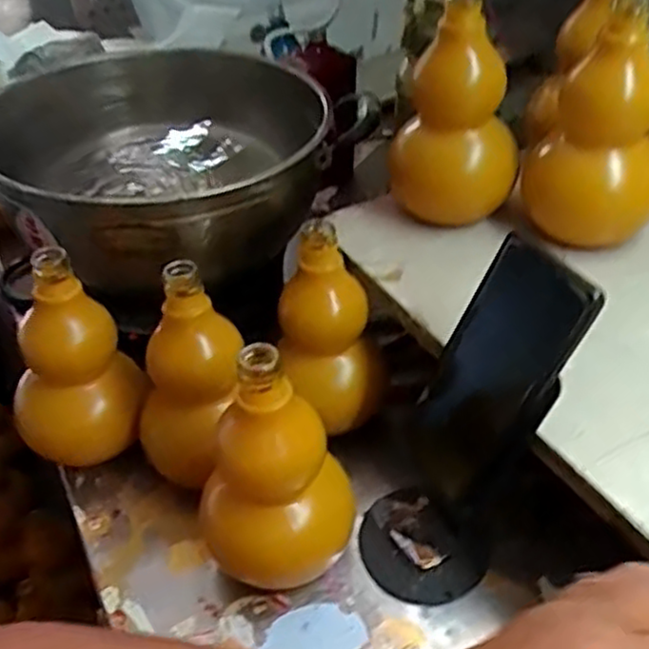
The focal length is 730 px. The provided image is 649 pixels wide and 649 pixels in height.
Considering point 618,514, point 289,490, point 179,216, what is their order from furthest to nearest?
point 179,216 → point 289,490 → point 618,514

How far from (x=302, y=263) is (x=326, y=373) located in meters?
0.089

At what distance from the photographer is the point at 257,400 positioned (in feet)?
1.350

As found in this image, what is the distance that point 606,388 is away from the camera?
0.446 m

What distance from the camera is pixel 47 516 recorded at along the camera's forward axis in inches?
36.50

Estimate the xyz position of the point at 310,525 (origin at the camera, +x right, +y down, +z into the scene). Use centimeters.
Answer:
(-0.9, 12.9, 46.2)

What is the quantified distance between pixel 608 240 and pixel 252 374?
12.25 inches

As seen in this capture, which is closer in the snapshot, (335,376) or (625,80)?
(625,80)

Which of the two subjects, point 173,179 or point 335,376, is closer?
point 335,376

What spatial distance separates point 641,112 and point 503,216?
125mm

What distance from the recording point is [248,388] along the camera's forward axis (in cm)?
40.9

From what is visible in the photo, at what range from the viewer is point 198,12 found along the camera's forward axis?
90.1 centimetres

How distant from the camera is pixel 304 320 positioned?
0.551m

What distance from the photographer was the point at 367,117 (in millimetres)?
634

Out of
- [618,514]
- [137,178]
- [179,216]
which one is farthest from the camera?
[137,178]

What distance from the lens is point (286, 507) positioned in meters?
0.450

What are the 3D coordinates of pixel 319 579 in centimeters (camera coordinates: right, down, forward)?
(-0.4, 17.2, 48.6)

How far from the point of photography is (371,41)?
1130mm

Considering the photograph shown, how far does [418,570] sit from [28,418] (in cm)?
31.1

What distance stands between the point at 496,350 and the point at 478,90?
0.710 feet

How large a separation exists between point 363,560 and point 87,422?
0.234 meters

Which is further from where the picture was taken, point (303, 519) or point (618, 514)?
point (303, 519)

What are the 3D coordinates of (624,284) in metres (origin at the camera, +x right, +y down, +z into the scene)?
(0.214, -0.029, 0.524)
